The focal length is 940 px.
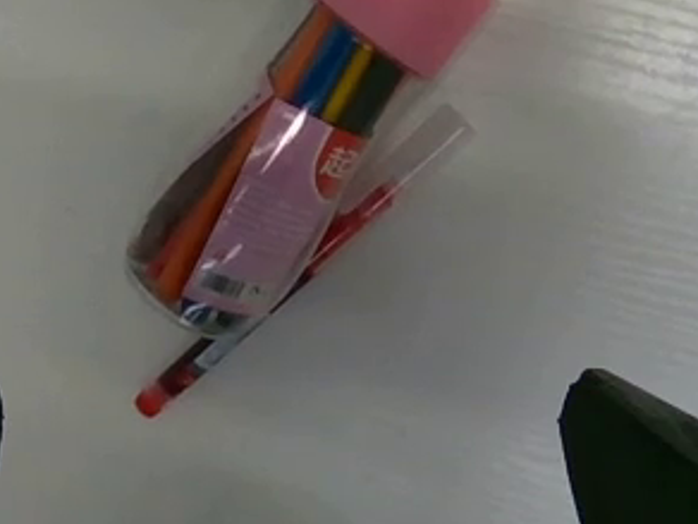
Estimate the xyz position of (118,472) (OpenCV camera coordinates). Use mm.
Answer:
(-80, 73, 323)

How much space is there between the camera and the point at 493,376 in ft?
0.950

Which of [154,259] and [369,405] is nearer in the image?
[154,259]

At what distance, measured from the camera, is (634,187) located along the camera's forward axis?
0.885ft

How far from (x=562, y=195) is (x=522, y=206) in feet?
0.039

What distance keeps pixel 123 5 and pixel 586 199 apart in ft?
0.495

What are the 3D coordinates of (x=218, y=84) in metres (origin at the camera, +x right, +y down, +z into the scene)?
(-0.040, -0.054, 0.286)

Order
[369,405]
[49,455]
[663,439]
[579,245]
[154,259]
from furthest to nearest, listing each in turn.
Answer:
[49,455] → [369,405] → [579,245] → [154,259] → [663,439]

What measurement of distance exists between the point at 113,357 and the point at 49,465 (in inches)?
1.98

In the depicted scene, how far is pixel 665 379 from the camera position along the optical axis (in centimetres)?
28.0

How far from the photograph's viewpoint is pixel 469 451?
296 mm

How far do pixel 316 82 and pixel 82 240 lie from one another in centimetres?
11.0

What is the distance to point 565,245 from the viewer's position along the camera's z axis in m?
0.277

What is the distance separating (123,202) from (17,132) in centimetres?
4.2

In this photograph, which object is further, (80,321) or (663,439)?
(80,321)

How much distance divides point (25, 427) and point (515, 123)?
196 mm

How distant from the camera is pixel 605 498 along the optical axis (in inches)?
5.22

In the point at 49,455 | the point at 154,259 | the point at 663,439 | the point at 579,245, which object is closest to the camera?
the point at 663,439

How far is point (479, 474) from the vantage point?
0.298m

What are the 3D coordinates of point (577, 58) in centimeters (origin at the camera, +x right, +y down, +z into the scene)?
(6.3, -5.7, 26.5)

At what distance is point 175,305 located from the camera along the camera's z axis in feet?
0.840

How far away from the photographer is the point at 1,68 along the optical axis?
0.298 meters
